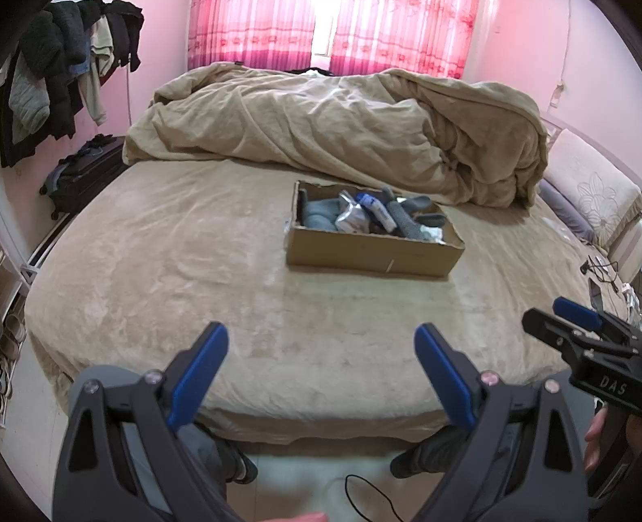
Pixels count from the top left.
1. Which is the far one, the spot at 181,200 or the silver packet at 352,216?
the spot at 181,200
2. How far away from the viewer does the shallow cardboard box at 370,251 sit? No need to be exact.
roughly 32cm
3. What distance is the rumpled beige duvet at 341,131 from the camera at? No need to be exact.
roughly 49cm
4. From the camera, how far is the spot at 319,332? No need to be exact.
roughly 28cm
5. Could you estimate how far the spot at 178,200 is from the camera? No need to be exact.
roughly 41cm
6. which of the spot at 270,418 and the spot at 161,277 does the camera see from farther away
the spot at 161,277
